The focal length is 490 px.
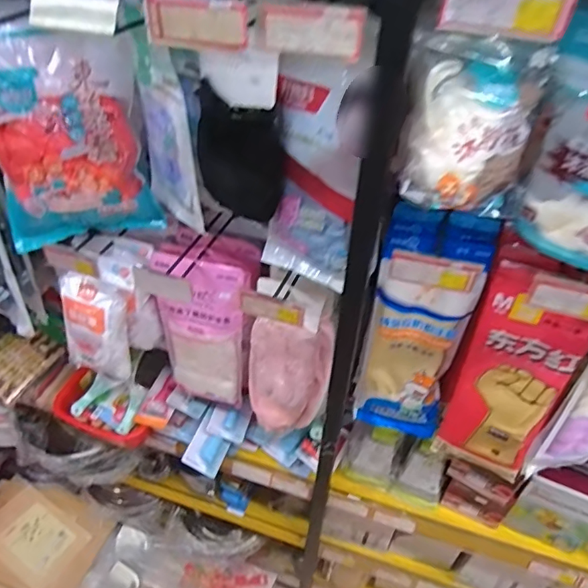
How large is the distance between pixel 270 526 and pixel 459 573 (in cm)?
47.2

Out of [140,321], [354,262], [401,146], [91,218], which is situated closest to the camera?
[401,146]

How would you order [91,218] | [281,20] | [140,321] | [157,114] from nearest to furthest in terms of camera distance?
[281,20] < [157,114] < [91,218] < [140,321]

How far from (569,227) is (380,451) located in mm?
582

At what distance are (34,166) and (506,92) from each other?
2.041 feet

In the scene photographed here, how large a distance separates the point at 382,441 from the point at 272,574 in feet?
2.275

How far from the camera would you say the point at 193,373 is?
99.8cm

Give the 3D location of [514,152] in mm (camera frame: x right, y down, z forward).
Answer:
(227, -143, 545)

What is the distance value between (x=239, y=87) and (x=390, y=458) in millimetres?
740

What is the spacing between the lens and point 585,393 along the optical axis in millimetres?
685

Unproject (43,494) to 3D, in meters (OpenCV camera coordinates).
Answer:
(-0.773, 0.617, 1.431)

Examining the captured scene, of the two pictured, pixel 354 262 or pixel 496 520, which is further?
pixel 496 520

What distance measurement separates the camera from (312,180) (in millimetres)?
671

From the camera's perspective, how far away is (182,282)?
74.7cm

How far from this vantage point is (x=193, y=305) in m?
0.880

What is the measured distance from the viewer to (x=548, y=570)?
93.5 centimetres

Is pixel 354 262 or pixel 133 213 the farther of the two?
pixel 133 213

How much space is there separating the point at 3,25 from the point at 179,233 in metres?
0.390

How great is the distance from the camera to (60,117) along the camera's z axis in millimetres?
713

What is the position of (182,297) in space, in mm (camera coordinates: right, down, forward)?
(-175, 9, 767)

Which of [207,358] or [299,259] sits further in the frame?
[207,358]

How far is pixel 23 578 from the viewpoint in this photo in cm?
130.0

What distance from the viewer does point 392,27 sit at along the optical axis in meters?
0.487
